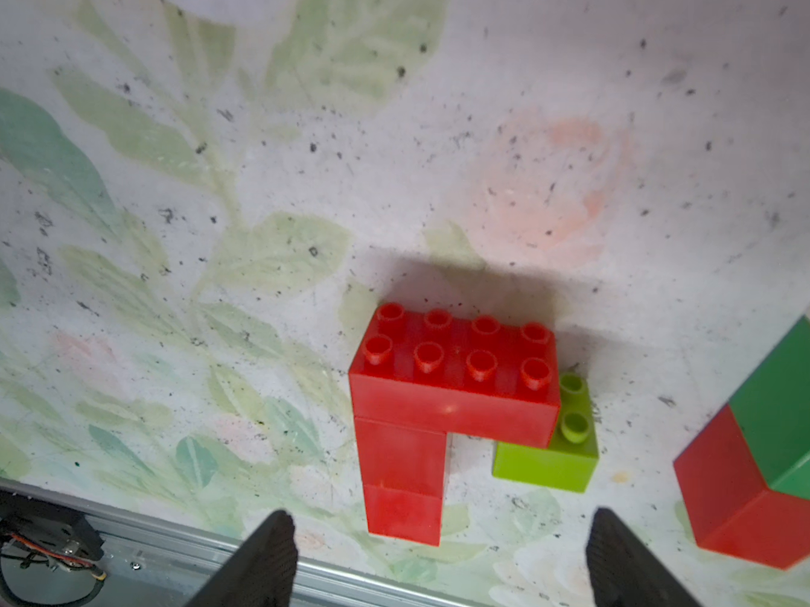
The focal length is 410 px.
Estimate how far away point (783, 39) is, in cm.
8.7
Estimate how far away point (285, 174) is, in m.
0.125
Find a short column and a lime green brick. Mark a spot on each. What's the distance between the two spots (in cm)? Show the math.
Short column: at (402, 473), depth: about 14.9 cm
Lime green brick: at (550, 463), depth: about 12.9 cm
Difference across the image: about 5.0 cm
Depth difference = 14.9 - 12.9 = 2.0 cm
Distance = sqrt(difference across the image^2 + depth difference^2) = sqrt(5.0^2 + 2.0^2) = 5.4 cm
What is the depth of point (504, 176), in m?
0.114
